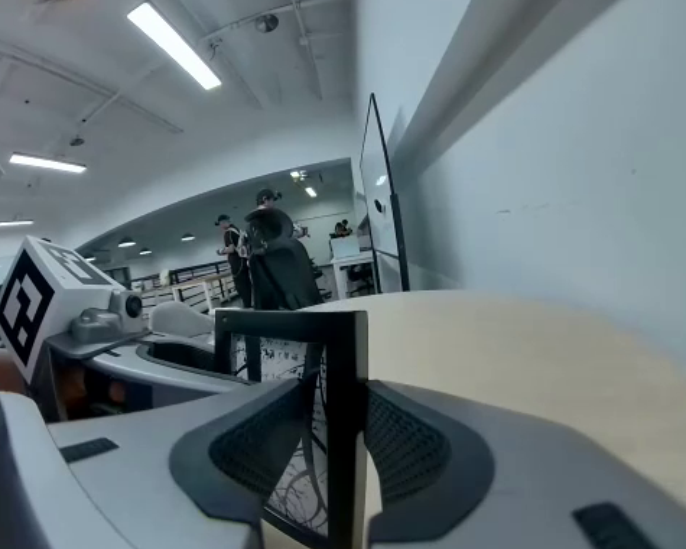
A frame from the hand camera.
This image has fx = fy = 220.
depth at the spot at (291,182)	3.888 m.
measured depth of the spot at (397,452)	0.074 m.
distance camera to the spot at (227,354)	0.127 m.
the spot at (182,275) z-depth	3.964 m.
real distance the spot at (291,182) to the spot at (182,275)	3.010 m.
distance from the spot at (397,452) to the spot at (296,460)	0.066 m.
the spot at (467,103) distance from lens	0.658 m.
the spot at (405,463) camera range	0.069 m.
